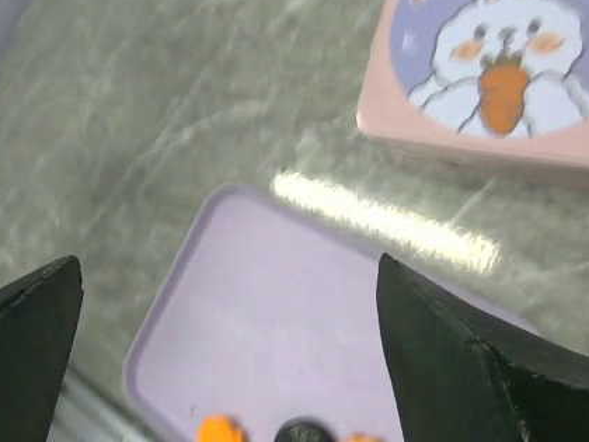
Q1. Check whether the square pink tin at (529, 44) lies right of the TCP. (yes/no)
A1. Yes.

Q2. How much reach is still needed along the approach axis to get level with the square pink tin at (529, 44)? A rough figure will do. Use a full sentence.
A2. The forward offset of the square pink tin at (529, 44) from the gripper's fingertips along the approach axis is 0.22 m.

